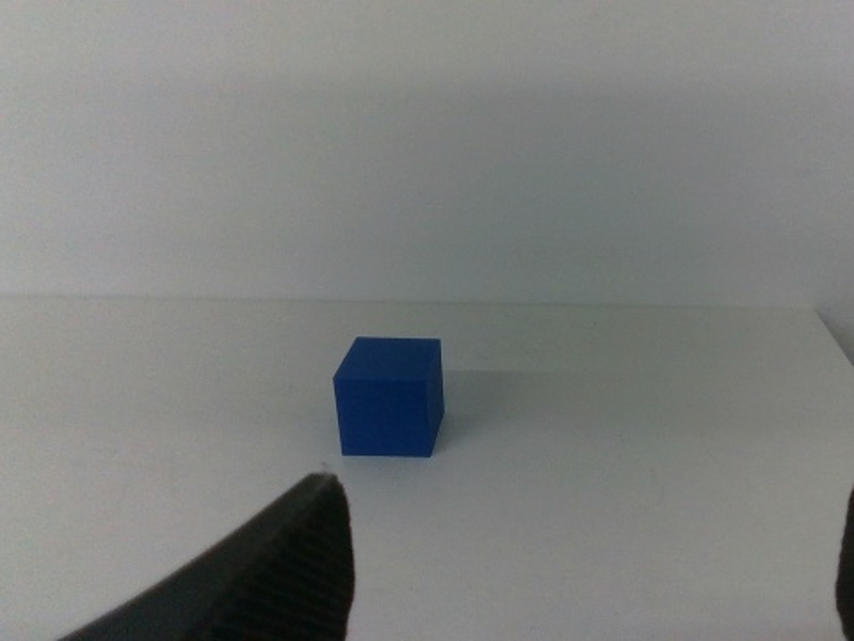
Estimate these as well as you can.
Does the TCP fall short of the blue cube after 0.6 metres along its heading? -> no
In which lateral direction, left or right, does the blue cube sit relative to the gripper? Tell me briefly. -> Left, as far as I can tell.
